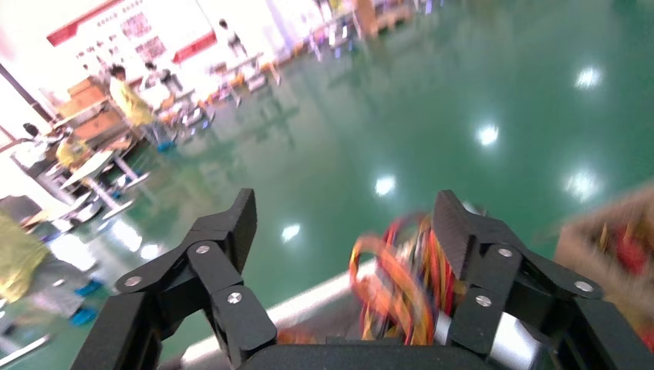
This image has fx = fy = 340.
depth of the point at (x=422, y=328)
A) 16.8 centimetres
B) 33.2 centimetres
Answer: B
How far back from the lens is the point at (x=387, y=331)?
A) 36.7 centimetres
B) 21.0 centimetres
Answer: A
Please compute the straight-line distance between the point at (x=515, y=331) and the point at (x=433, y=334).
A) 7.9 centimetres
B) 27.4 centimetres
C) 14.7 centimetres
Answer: A
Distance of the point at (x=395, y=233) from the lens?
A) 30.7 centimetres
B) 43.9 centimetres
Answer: B
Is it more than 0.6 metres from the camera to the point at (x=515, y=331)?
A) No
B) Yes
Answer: A
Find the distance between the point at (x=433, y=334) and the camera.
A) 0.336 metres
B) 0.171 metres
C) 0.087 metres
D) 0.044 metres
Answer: A
